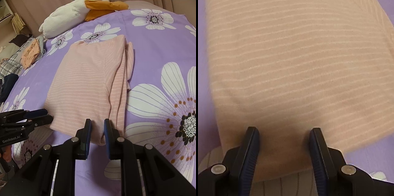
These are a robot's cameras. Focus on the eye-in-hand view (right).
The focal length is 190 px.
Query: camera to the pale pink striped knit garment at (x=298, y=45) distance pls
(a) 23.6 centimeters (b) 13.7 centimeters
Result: b
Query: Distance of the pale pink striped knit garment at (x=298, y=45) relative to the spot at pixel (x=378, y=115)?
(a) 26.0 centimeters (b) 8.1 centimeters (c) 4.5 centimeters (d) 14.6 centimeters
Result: b
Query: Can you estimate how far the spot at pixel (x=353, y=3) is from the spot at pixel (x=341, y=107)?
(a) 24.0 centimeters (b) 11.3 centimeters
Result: b
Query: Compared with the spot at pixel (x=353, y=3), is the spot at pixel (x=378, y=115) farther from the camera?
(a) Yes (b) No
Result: b
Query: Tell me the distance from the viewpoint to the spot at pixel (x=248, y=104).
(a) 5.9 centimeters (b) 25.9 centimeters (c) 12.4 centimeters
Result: c
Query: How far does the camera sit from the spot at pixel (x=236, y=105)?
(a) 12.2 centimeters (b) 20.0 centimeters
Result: a
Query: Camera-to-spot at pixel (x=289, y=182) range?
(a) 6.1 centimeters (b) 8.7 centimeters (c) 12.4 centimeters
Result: c
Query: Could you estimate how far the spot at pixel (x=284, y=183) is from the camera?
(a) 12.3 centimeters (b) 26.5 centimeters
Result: a
